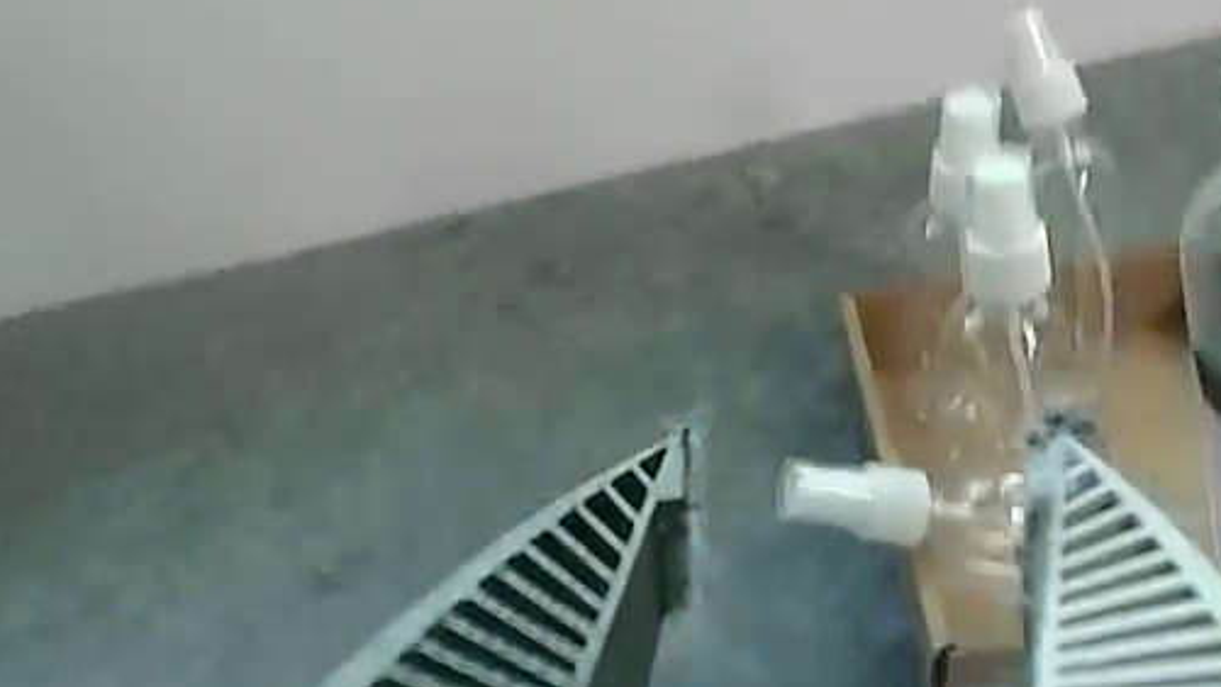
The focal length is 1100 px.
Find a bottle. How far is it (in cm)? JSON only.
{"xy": [1085, 254], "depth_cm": 42.6}
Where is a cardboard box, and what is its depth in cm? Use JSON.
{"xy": [1151, 415], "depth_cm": 38.0}
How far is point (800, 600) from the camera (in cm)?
34.9
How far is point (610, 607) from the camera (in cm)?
10.4
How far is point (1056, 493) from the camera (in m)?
0.113
